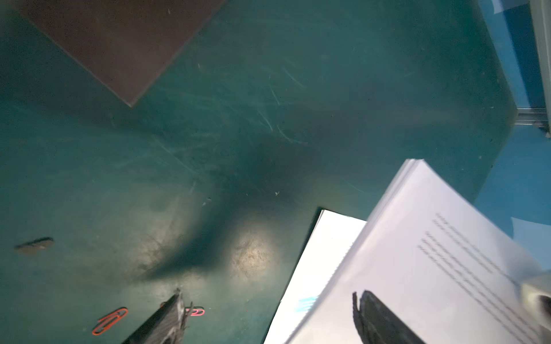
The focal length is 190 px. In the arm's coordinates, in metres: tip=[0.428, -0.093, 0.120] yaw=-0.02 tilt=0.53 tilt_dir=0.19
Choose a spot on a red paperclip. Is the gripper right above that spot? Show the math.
Red paperclip: pixel (117, 314)
Where the gripper would land: (216, 207)
Offset right in the image ≈ -0.094 m
Offset up in the image ≈ -0.076 m
Image right, in the arm's axes = (cos(yaw), sin(yaw)) = (cos(-0.02), sin(-0.02)) = (1.000, -0.020)
Image up, in the arm's axes = (-sin(yaw), cos(yaw)) = (0.020, 1.000)
Move = offset right × image right + offset up × image up = -0.094 × (1.000, -0.020) + (-0.076) × (0.020, 1.000) = (-0.096, -0.074) m
Target = tip + move = (0.428, -0.093) + (-0.096, -0.074) = (0.332, -0.167) m
Length of the move = √((-0.096)² + (-0.074)²) = 0.121 m
Lined up (within 0.02 m)? 0.121 ≥ 0.02, so no
